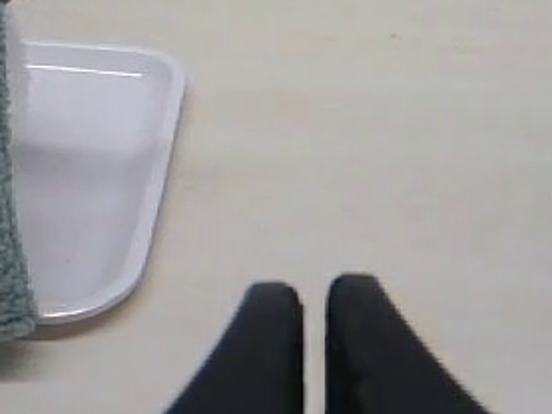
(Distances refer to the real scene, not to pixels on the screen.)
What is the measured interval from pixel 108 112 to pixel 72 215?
77mm

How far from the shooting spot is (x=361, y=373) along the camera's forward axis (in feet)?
0.305

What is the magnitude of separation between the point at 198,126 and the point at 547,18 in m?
0.239

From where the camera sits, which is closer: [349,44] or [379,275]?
[379,275]

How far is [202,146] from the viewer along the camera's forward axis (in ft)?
1.488

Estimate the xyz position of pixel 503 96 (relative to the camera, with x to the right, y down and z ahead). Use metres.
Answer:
(0.118, -0.057, 0.505)

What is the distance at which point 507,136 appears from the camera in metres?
0.478

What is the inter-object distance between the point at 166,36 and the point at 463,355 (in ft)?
0.839

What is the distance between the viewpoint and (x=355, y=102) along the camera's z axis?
493mm

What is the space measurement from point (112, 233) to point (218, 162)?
0.216 ft

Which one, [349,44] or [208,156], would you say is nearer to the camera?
[208,156]

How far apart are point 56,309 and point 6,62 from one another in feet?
0.301

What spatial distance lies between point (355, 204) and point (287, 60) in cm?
12.2

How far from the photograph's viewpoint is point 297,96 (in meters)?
0.492

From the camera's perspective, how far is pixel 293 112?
18.93 inches

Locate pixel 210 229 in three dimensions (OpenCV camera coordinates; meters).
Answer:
(-0.027, 0.009, 0.409)

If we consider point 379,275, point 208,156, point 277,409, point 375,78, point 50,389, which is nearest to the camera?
point 277,409

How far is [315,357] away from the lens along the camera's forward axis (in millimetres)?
359

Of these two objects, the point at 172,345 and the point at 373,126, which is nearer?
the point at 172,345

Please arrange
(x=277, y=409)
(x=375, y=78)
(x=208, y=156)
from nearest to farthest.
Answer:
(x=277, y=409) < (x=208, y=156) < (x=375, y=78)

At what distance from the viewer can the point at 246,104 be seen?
0.484 metres

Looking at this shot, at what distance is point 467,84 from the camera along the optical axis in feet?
1.685

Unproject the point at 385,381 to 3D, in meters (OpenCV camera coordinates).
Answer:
(0.010, 0.016, 0.091)
